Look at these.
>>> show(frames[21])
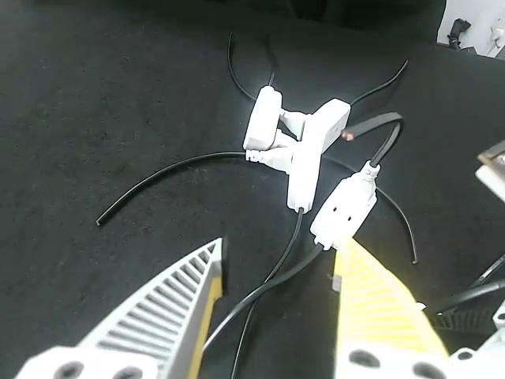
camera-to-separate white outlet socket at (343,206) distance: 25 cm
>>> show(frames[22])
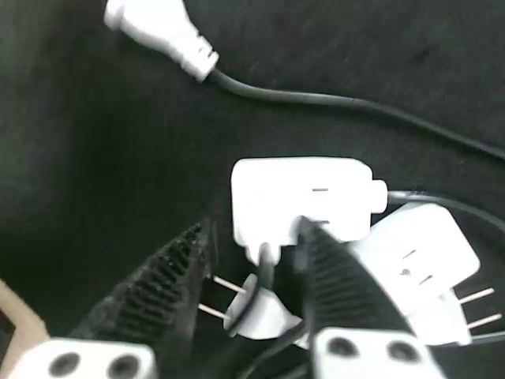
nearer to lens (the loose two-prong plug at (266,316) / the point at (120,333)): the point at (120,333)
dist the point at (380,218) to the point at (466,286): 5 cm
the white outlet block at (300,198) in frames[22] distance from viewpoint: 13 cm
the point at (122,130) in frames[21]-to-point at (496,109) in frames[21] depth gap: 6 cm
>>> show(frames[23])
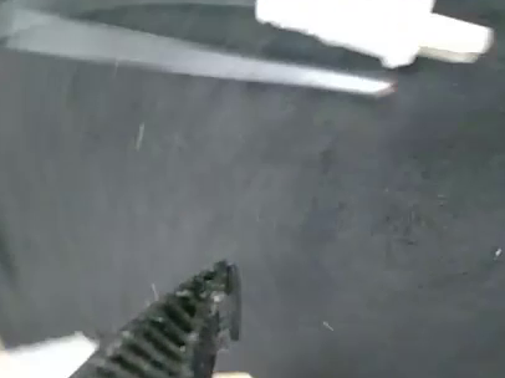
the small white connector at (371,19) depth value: 15 cm
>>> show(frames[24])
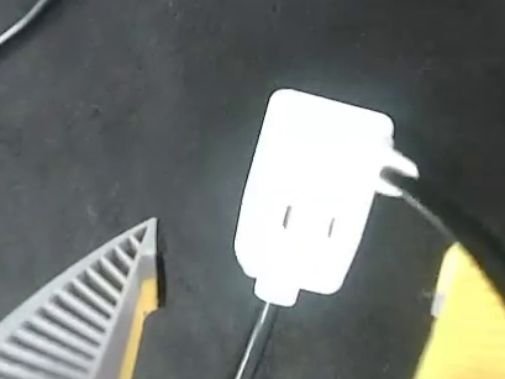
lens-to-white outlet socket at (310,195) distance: 14 cm
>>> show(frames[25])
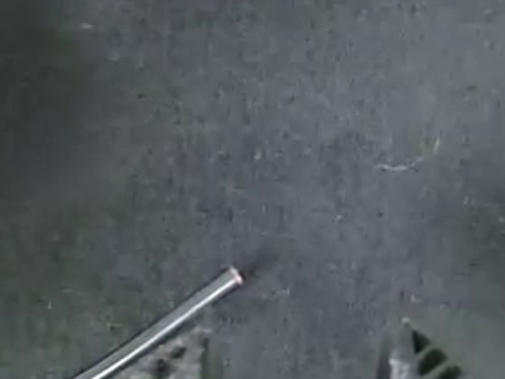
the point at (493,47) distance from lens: 21 cm
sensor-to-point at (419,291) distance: 20 cm
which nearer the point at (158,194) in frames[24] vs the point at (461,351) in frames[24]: the point at (461,351) in frames[24]
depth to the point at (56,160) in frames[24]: 16 cm
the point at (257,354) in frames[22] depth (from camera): 15 cm
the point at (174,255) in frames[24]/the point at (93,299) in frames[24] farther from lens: the point at (174,255) in frames[24]
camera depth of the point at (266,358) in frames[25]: 20 cm
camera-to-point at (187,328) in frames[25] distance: 21 cm
